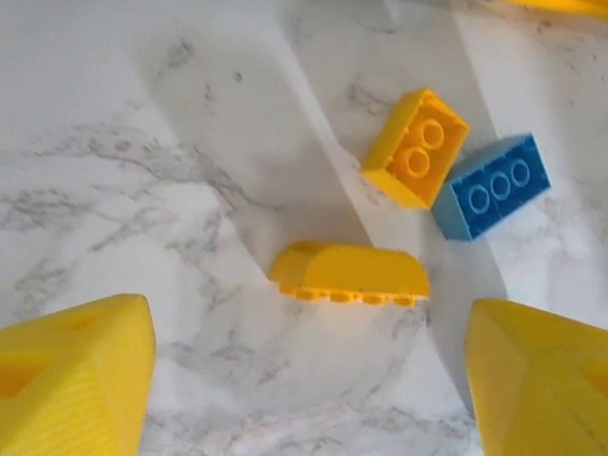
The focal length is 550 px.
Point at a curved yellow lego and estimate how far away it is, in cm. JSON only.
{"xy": [314, 269], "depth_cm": 21.2}
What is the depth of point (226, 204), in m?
0.231
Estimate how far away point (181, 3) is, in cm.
22.9
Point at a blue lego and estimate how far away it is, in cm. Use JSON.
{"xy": [504, 177], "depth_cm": 27.5}
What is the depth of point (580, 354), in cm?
7.1
